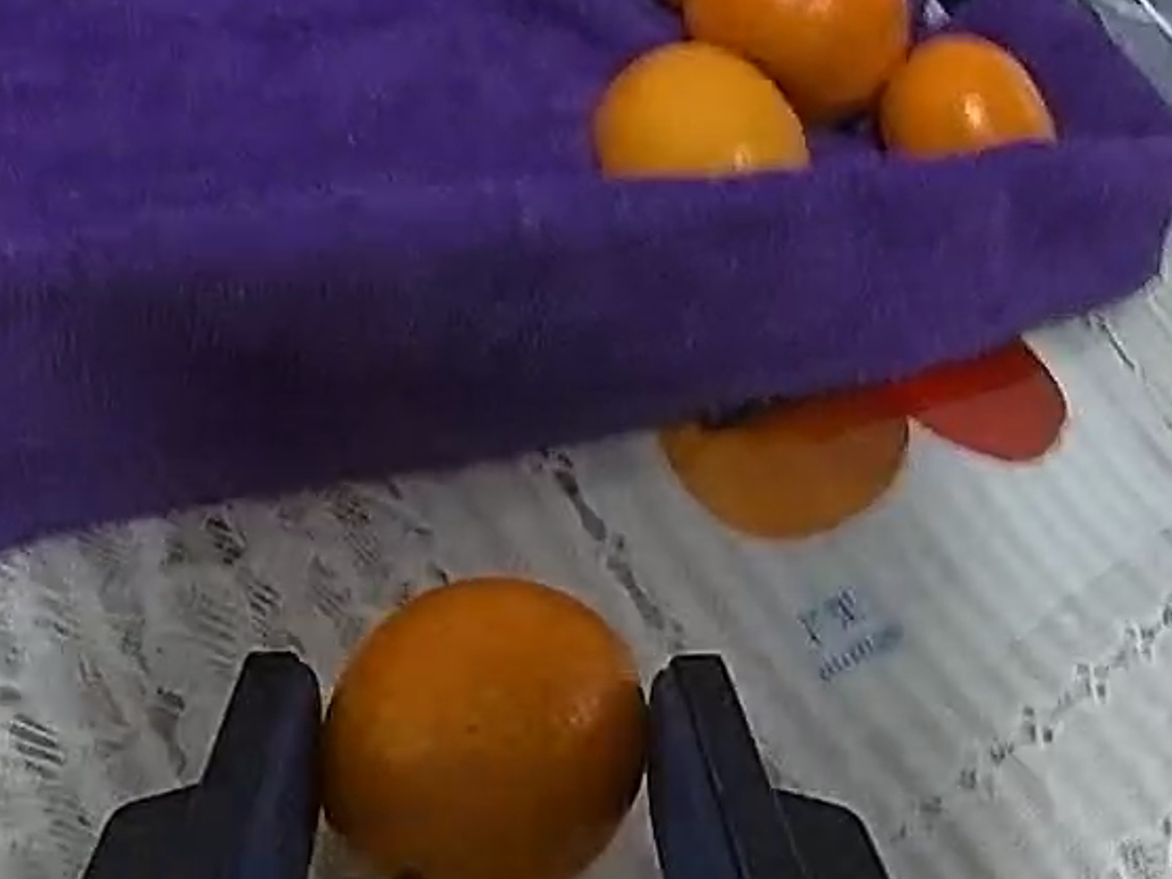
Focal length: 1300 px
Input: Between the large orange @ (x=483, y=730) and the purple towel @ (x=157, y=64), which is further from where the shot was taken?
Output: Probably the purple towel.
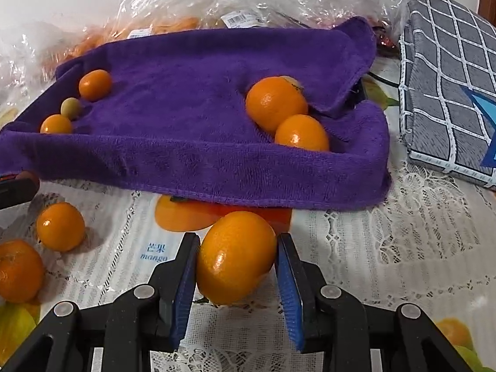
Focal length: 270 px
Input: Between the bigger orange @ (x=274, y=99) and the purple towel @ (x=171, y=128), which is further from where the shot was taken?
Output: Probably the purple towel.
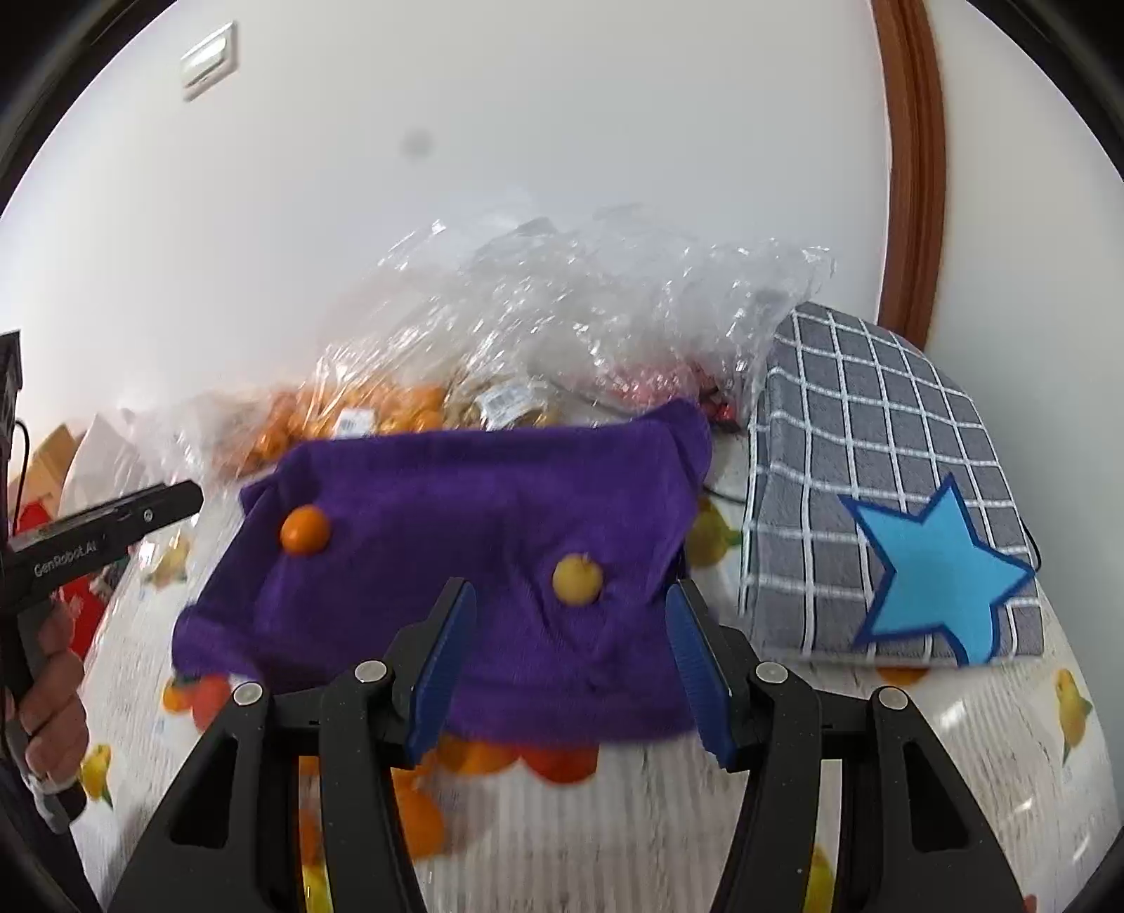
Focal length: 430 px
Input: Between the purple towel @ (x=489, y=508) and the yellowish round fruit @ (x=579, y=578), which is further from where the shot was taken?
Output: Probably the purple towel.
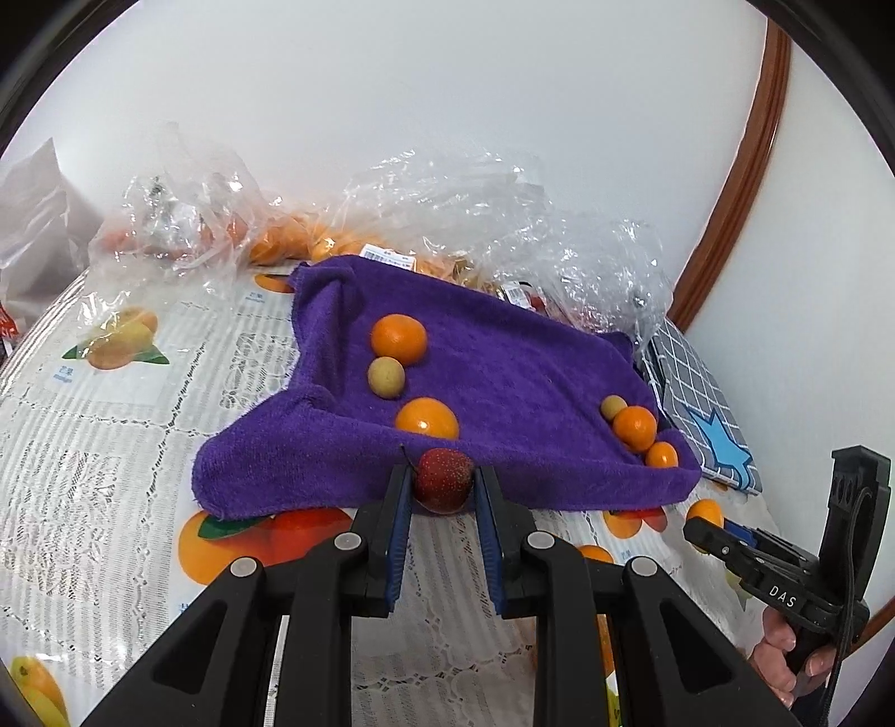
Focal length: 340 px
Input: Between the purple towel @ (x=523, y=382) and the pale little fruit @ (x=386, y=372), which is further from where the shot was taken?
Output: Probably the purple towel.
